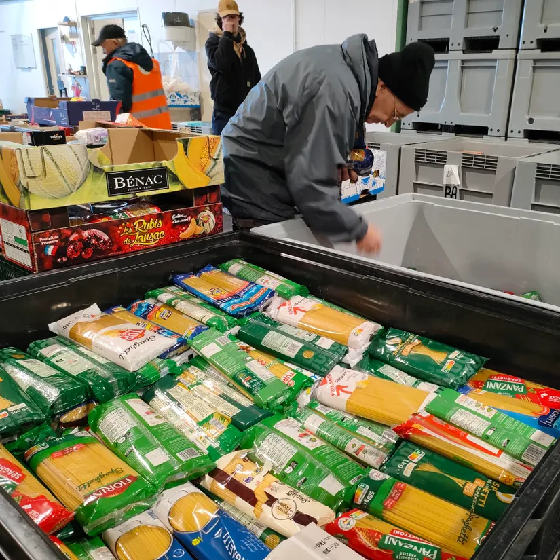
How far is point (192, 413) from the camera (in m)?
0.997
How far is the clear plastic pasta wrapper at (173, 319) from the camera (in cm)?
126.2
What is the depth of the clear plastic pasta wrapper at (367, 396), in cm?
105.8
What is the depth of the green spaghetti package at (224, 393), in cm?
105.8
